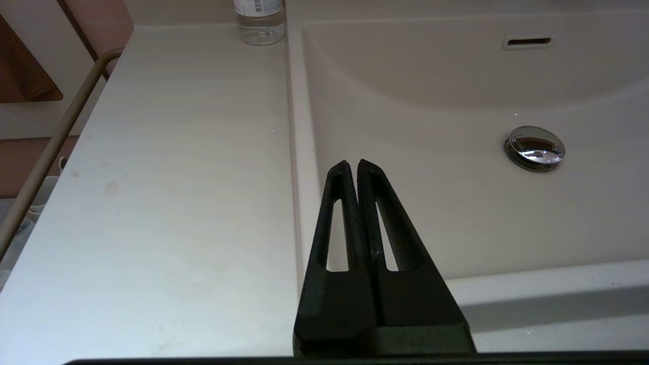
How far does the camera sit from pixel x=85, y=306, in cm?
around 25.1 cm
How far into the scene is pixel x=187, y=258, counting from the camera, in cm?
around 27.6 cm
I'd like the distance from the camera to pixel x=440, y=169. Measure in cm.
around 38.2 cm
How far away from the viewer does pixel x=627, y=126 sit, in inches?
around 16.3 in
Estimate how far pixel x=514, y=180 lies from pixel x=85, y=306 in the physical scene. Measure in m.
around 0.428 m
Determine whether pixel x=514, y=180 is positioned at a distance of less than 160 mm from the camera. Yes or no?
no
